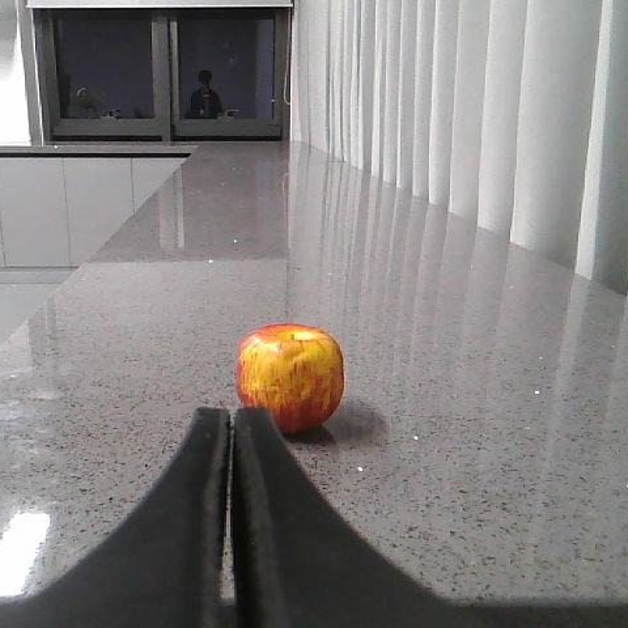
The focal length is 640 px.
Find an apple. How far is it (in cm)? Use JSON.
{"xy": [289, 377], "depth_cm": 39.7}
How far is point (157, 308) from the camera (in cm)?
70.7
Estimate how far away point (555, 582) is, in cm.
28.9
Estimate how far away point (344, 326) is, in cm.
63.7
